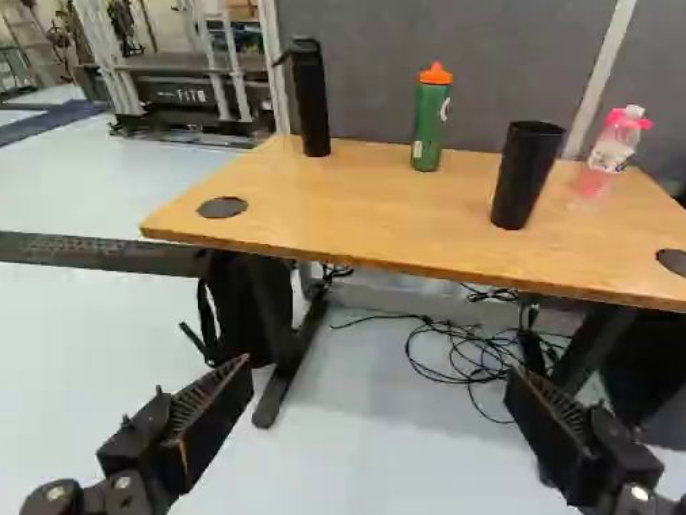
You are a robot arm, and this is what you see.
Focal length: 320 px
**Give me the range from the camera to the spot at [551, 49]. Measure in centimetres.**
Around 75.8 centimetres

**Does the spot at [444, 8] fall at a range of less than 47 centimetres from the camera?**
No

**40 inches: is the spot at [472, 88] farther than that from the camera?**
No

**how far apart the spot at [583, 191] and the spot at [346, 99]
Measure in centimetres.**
Around 65.9 centimetres

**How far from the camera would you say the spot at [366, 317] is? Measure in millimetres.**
Around 1319 millimetres

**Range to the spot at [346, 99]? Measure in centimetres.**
Around 96.2 centimetres

